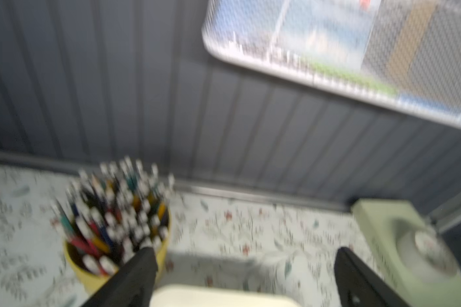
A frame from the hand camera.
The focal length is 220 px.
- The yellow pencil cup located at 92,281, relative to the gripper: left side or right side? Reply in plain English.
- With the gripper as reference, the yellow pencil cup located at 92,281 sits to the left.
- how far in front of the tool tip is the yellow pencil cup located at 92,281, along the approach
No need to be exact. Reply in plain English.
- The along-axis distance from the fingertips to the yellow pencil cup located at 92,281 works out to 3 in.
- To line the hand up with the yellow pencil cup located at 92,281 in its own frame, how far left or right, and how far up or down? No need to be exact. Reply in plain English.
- The sideways and vertical offset from the gripper's axis to the yellow pencil cup located at 92,281 is 7 in to the left and 6 in down.
